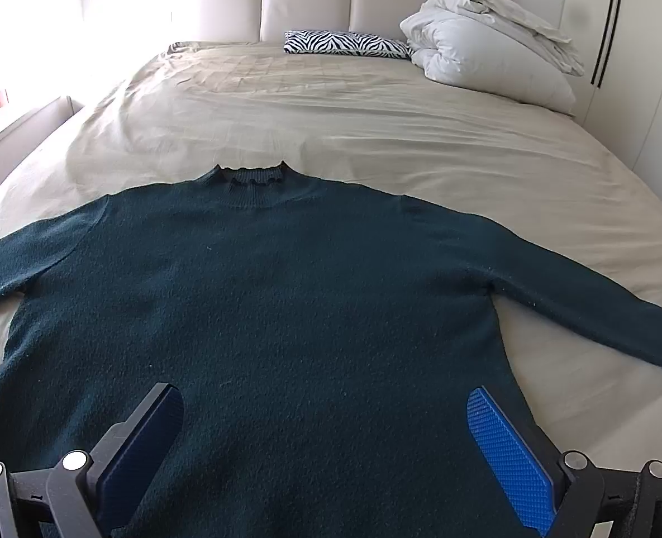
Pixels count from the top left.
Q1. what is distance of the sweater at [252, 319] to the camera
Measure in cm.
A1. about 28.8 centimetres

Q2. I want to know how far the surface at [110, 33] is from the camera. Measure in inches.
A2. about 53.4 inches

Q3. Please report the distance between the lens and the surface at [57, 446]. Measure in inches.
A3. about 6.9 inches

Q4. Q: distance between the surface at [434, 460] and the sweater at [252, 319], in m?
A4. about 0.186 metres

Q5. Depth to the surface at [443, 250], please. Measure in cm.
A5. about 37.4 centimetres

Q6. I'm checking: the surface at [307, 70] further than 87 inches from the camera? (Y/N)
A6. N

